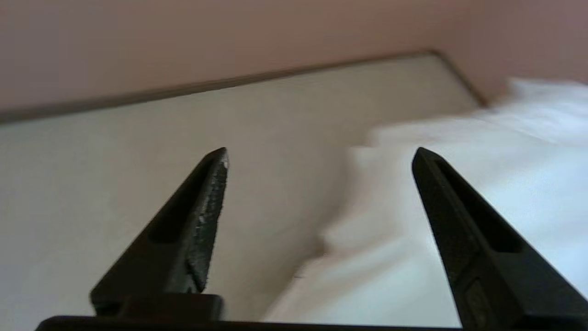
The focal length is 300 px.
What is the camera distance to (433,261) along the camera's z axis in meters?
0.347

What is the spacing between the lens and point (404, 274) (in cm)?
35.7

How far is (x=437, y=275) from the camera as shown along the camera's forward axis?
34.5 cm

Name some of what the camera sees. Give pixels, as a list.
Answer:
- floor (115, 174)
